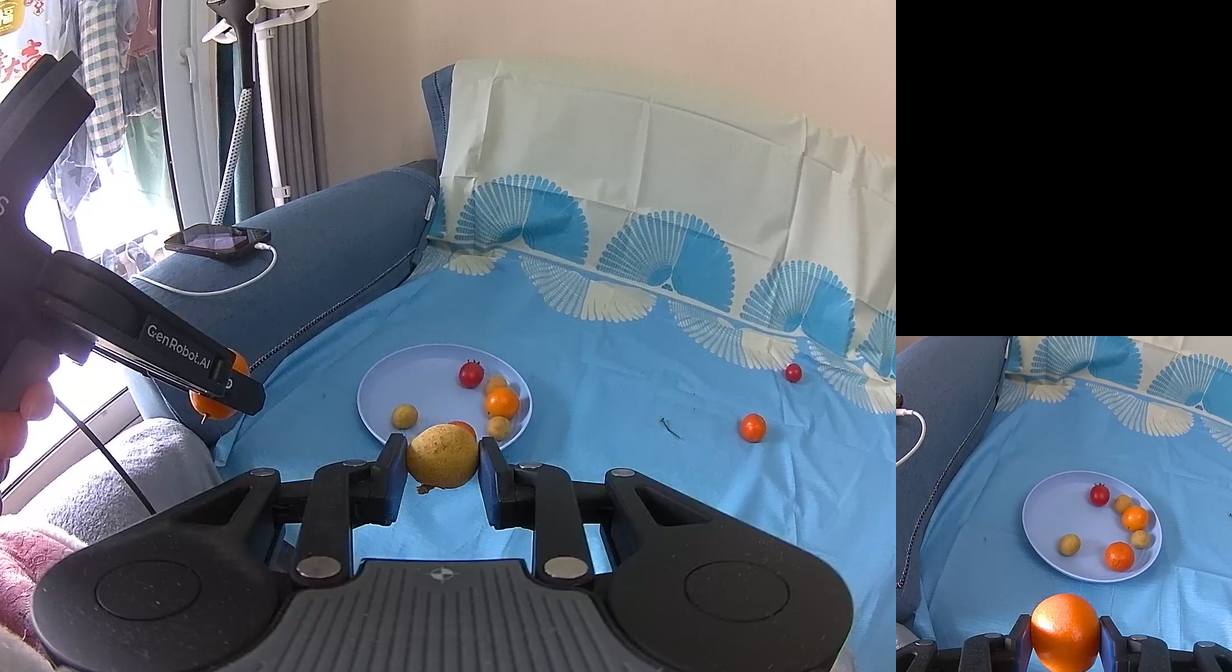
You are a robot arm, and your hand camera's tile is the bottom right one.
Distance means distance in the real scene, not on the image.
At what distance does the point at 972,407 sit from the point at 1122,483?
0.29 metres

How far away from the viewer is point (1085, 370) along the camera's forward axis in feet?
2.29

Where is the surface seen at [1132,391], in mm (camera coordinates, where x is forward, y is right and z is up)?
(717, 164, 279)

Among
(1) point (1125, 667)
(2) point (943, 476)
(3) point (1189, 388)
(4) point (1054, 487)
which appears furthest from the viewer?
(3) point (1189, 388)

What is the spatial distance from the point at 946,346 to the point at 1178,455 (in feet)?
1.65

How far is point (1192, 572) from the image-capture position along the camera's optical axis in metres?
0.42

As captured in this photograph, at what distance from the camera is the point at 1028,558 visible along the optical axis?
400 mm

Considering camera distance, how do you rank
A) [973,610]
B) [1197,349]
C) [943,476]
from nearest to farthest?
[973,610] → [943,476] → [1197,349]

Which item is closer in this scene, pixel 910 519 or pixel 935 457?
pixel 910 519

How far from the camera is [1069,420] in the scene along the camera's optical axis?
2.047ft

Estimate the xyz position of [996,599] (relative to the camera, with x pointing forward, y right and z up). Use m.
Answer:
(0.356, -0.082, -0.114)

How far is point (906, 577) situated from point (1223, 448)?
2.243 feet

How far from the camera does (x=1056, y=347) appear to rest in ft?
2.16

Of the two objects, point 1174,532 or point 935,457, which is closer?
point 935,457

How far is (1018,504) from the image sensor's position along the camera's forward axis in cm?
46.1

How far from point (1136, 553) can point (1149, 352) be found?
0.51 meters

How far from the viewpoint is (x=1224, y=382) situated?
0.68 metres

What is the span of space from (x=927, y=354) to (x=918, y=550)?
34.2 cm

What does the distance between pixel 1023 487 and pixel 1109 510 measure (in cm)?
13.7

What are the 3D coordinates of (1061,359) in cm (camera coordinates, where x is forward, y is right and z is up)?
(67.5, -0.6, 34.1)

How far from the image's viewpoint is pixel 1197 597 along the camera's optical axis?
388 mm

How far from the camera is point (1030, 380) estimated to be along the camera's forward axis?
0.70m

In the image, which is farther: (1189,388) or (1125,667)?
(1189,388)
